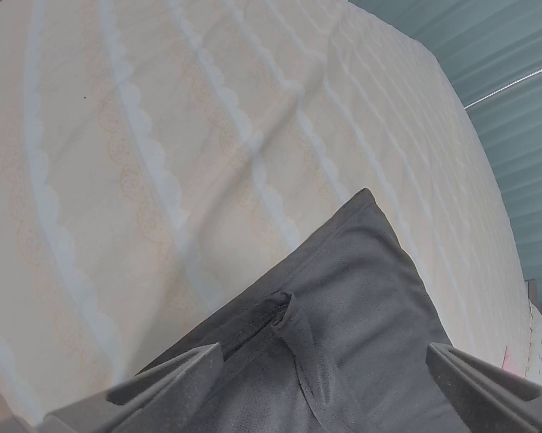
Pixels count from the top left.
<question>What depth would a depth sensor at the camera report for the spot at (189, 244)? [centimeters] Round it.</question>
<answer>roughly 15 cm</answer>
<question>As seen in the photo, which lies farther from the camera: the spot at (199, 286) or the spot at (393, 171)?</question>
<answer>the spot at (393, 171)</answer>
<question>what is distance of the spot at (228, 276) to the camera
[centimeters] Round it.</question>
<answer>roughly 15 cm</answer>
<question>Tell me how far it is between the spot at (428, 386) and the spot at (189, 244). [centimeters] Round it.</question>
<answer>roughly 31 cm</answer>
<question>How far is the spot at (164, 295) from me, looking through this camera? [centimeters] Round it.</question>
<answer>roughly 13 cm</answer>
